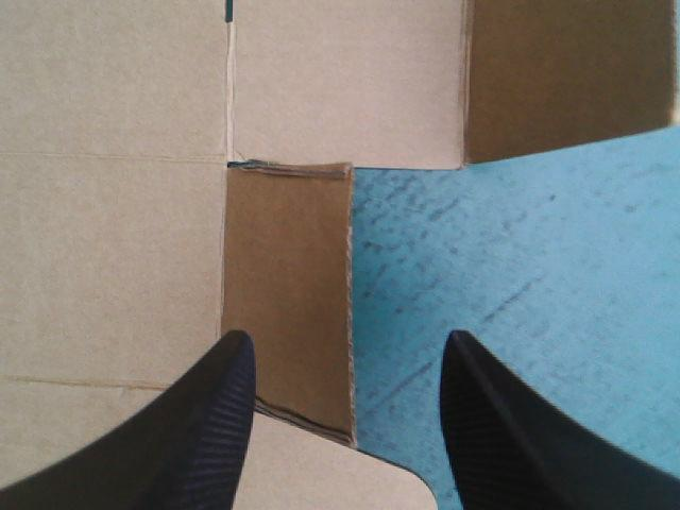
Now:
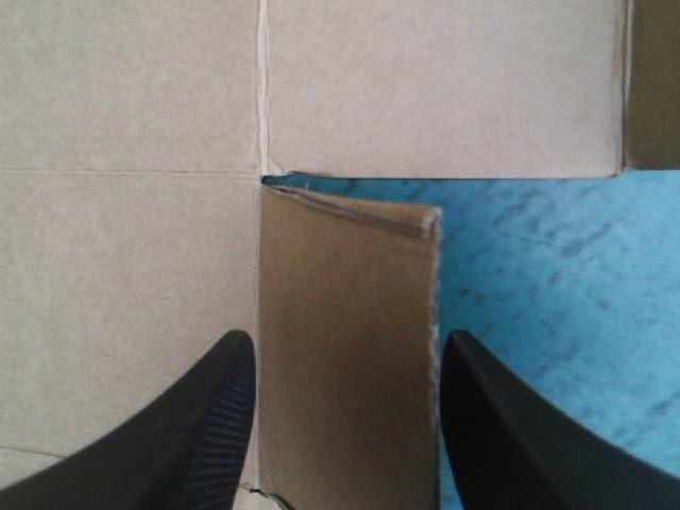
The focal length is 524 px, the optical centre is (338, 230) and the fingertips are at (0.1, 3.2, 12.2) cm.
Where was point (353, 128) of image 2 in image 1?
[294, 130]
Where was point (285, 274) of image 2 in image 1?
[247, 226]
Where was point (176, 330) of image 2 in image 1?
[157, 276]
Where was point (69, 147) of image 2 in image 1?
[74, 136]
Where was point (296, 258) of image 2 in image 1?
[257, 212]
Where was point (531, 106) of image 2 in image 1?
[410, 122]
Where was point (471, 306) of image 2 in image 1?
[372, 255]
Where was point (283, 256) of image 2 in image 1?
[246, 213]
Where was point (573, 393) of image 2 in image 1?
[436, 310]
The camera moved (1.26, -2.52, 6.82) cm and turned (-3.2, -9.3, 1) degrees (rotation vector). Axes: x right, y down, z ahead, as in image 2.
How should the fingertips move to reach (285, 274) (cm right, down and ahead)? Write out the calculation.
Same point in image 1: (247, 226)
Lens distortion: small
Corrected for the turn = (247, 226) rotated by (3.2, 9.3, -1) degrees = (333, 198)
Shift in y = 198 − 274 = -76 px
Pixels from centre = 198 − 230 = -32 px
Depth = (focal length × move down − pixels from centre × move ahead) ÷ shift = (524 × (-2.52) − (-32) × 6.82) ÷ (-76) = (-1320.48 − (-218.24)) ÷ (-76) = -1102.24 ÷ (-76) = 14.5 cm
Right of the camera = (x − centre x) × depth ÷ focal length = (285 − 338) × 14.5 ÷ 524 = -1.5 cm
Down from the camera = (y − centre y) × depth ÷ focal length = (274 − 230) × 14.5 ÷ 524 = 1.2 cm
From the fingertips = (right, down, depth) − fingertips = (-1.5, 1.2, 14.5) − (0.1, 3.2, 12.2) = (-1.6, -2.0, 2.3) cm
If I closed now, would that point be between the fingertips? no
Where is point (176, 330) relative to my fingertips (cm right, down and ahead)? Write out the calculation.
Same point in image 1: (157, 276)
Lens distortion: small
Corrected for the turn = (157, 276) rotated by (3.2, 9.3, -1) degrees = (249, 248)
Shift in y = 248 − 330 = -82 px
Pixels from centre = 248 − 230 = 18 px
Depth = (focal length × move down − pixels from centre × move ahead) ÷ shift = (524 × (-2.52) − 18 × 6.82) ÷ (-82) = (-1320.48 − 122.76) ÷ (-82) = -1443.24 ÷ (-82) = 17.6 cm
Right of the camera = (x − centre x) × depth ÷ focal length = (176 − 338) × 17.6 ÷ 524 = -5.4 cm
Down from the camera = (y − centre y) × depth ÷ focal length = (330 − 230) × 17.6 ÷ 524 = 3.4 cm
From the fingertips = (right, down, depth) − fingertips = (-5.4, 3.4, 17.6) − (0.1, 3.2, 12.2) = (-5.5, 0.2, 5.4) cm
If I closed now, would that point be between the fingertips? no
